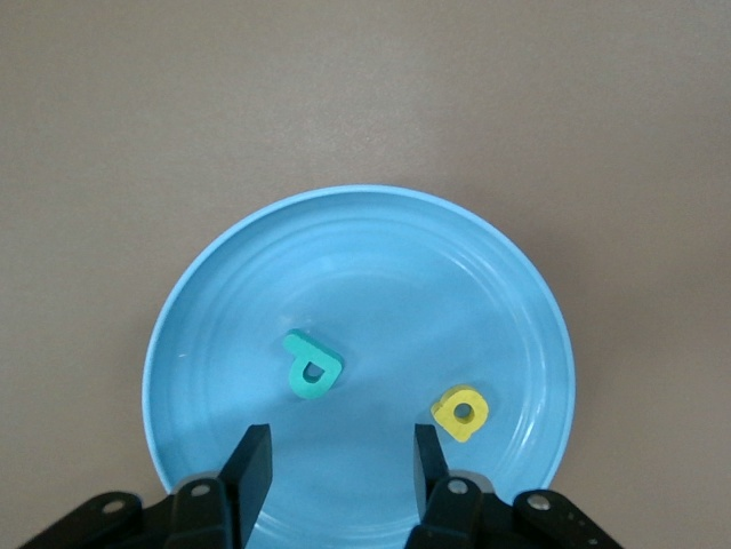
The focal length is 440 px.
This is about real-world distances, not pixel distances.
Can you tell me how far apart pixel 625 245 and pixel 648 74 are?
0.084 m

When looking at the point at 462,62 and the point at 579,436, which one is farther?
the point at 579,436

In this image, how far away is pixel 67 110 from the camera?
0.653 ft

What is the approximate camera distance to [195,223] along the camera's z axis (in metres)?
0.210

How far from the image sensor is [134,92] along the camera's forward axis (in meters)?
0.200

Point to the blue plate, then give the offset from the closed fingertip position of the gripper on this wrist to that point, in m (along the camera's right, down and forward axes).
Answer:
(230,297), offset (-0.055, -0.054, 0.043)

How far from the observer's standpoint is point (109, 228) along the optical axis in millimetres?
207

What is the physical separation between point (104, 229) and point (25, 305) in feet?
0.174

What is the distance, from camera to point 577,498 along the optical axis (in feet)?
0.797

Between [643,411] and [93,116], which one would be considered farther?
[643,411]

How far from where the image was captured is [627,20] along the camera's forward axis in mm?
212

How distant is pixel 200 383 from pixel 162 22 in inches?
6.52

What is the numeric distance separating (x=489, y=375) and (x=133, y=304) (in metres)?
0.178

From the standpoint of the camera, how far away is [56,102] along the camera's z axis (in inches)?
7.81

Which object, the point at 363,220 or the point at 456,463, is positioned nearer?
the point at 363,220

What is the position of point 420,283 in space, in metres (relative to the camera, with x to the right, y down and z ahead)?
(0.025, 0.002, 0.215)

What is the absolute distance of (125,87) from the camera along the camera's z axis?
20.0 centimetres

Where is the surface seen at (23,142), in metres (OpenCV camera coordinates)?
(-0.157, -0.062, 0.199)
